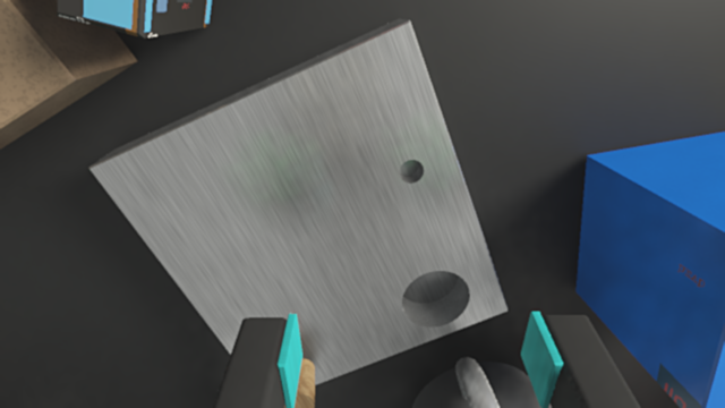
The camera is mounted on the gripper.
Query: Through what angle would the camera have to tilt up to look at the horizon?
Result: Approximately 65°
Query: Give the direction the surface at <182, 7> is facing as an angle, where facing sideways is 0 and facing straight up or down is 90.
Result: Approximately 0°
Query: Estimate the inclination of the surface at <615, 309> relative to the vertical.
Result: Approximately 0°
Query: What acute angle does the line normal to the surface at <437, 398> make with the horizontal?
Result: Approximately 10°
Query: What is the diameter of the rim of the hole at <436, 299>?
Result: Approximately 0.03 metres
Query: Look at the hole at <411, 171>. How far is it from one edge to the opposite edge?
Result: Approximately 0.01 metres
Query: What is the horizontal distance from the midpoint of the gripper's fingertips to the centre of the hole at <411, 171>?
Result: Approximately 0.03 metres
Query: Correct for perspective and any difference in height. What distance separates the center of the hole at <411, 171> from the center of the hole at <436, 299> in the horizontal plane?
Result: Approximately 0.06 metres
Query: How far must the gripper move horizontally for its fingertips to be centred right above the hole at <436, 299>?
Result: Approximately 0.03 metres
